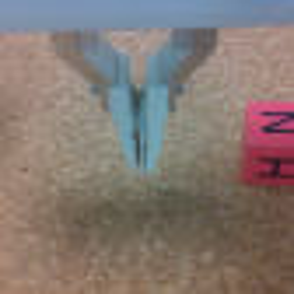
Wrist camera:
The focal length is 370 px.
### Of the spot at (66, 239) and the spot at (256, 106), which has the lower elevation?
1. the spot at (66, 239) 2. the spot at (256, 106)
1

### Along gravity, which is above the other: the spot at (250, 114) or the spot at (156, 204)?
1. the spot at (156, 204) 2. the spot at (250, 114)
2

